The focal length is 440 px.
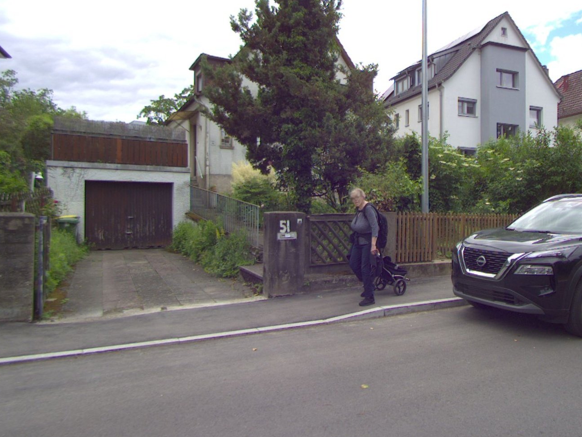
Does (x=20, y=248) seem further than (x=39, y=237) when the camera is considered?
No

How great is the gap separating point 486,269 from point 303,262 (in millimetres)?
2859

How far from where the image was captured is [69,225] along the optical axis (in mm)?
12274

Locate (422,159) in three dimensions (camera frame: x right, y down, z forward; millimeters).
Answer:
(2763, -1179, 8989)

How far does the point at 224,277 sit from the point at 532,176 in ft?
23.4

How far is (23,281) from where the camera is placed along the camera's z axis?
5595 mm

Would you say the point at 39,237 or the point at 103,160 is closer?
the point at 39,237

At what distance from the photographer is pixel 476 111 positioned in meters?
25.0

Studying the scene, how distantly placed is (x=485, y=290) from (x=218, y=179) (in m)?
13.8

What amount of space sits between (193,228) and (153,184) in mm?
2841

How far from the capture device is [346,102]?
1028cm

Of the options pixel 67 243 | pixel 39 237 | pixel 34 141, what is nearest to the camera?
pixel 39 237

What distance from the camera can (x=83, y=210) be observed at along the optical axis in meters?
13.6

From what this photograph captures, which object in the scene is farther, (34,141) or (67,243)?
(34,141)

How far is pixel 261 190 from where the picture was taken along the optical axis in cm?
1357

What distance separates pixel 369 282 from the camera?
20.9 feet

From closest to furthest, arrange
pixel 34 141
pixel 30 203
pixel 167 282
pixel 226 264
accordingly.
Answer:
1. pixel 167 282
2. pixel 226 264
3. pixel 30 203
4. pixel 34 141

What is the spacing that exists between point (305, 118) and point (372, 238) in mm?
4103

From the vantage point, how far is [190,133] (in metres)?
19.6

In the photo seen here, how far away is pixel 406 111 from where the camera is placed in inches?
1091

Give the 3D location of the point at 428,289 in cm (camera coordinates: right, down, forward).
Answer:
(227, 112, 714)

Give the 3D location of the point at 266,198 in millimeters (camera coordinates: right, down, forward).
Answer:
(-586, -483, 11289)

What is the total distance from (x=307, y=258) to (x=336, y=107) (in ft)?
16.5
